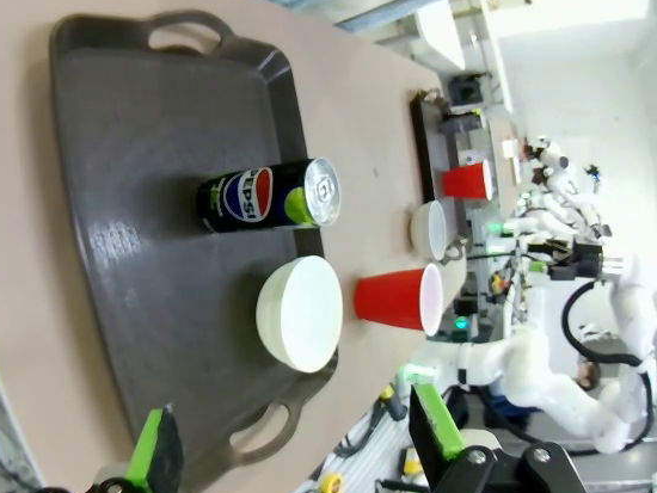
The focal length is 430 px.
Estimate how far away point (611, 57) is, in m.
3.521
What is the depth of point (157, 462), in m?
0.098
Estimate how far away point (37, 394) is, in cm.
24.5
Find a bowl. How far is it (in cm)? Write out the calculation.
Pixel: (300, 312)
Endpoints: (299, 258), (299, 371)
Size in the image = 371 - 258 = 113 px
Actual size ≈ 10.6 cm
Depth = focal length · actual size / size in the image = 430 · 10.6 / 113 = 40.3 cm
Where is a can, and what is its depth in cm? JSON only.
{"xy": [263, 197], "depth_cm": 31.5}
